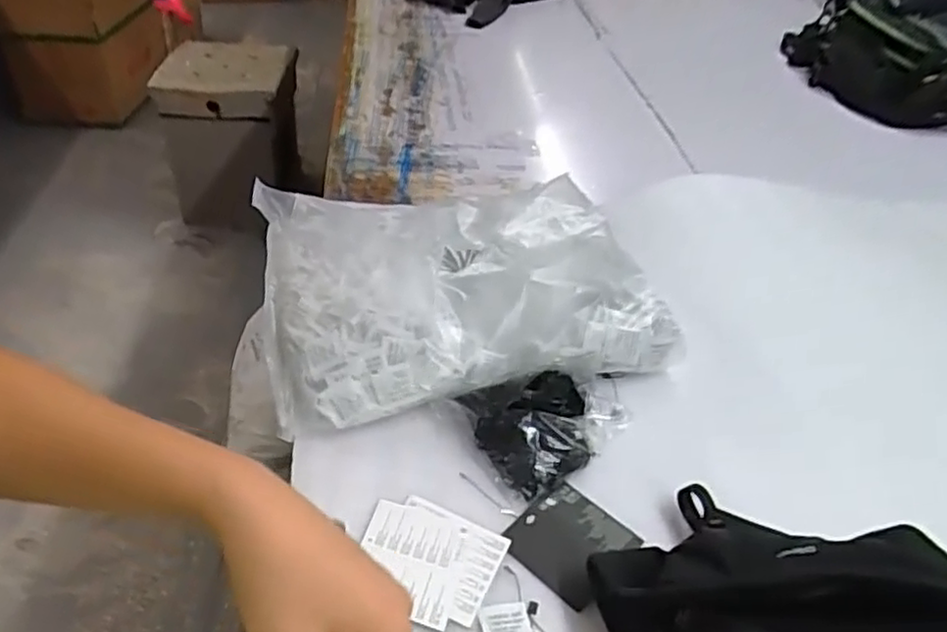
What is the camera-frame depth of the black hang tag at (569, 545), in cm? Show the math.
Opposite edges: (508, 526), (592, 600)
Real span across the line of sight ≈ 9.8 cm
Apparent span = √((592 - 508)² + (600 - 526)²) = 112 px
Focal length ≈ 690 px
Distance = focal length · real span / apparent span = 690 · 9.8 / 112 = 60.4 cm
